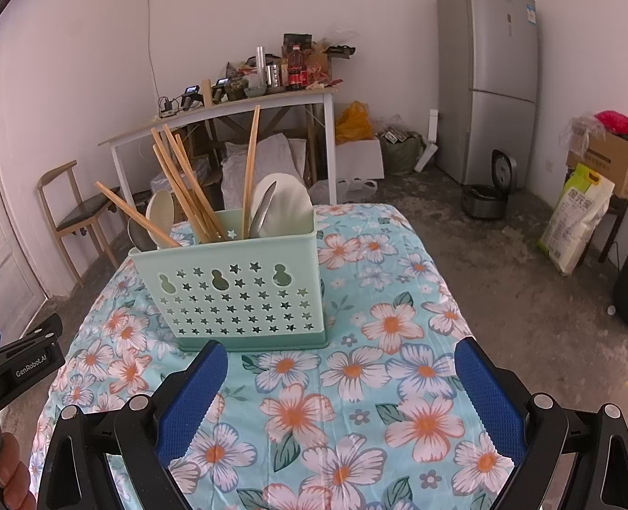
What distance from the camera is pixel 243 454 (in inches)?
7.42

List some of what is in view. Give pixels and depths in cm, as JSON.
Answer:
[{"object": "fridge", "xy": [486, 78], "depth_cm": 128.7}, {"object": "holder", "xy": [237, 294], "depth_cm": 23.5}]

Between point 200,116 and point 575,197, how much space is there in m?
1.675

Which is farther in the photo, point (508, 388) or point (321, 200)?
point (321, 200)

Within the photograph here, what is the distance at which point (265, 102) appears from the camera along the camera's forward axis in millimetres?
1002

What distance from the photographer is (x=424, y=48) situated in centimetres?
161.7

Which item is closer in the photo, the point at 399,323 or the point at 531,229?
the point at 399,323

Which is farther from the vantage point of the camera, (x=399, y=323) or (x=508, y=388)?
(x=399, y=323)

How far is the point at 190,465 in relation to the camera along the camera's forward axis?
177mm

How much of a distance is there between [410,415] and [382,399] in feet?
0.096

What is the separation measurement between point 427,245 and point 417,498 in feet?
3.879

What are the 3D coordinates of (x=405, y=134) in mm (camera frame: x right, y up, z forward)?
(663, 914, 1912)

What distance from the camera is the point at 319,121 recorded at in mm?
1699

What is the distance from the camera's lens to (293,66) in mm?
1306

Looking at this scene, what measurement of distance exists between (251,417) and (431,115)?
223.2 centimetres

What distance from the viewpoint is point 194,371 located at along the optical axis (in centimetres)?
8.2

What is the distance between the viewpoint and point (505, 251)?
44.46 inches

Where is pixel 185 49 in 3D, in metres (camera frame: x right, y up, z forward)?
(-1.041, 1.589, 1.610)
